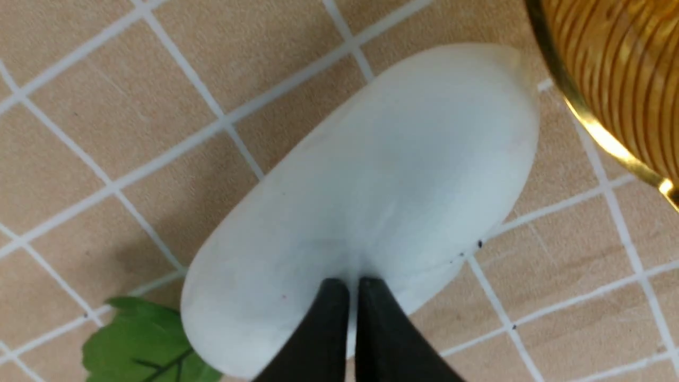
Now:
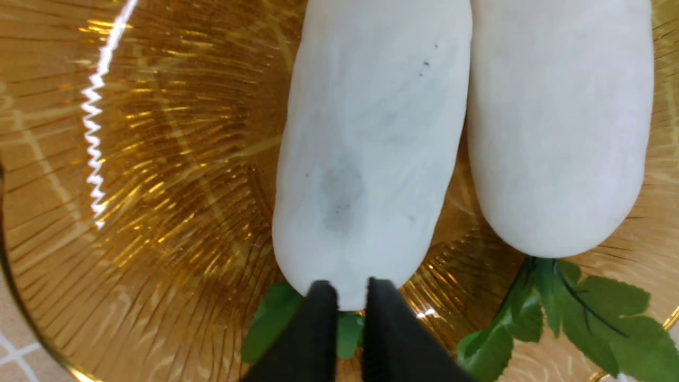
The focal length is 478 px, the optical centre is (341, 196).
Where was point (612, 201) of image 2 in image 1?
out of view
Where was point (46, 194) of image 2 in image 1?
out of view
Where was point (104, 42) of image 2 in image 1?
out of view
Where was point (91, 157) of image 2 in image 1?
out of view
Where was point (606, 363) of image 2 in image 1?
out of view
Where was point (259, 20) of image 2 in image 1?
out of view
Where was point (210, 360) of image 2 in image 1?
out of view
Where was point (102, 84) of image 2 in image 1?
out of view
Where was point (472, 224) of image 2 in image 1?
out of view
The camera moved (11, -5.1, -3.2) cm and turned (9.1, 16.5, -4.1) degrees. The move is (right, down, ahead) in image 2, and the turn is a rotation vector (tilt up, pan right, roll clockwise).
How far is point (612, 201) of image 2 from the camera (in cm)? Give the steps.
In image 1: out of view, so can't triangulate
Depth by eye ≈ 15.2 cm
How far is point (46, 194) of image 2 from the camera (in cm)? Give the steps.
In image 1: out of view, so can't triangulate
Depth by eye ≈ 14.4 cm
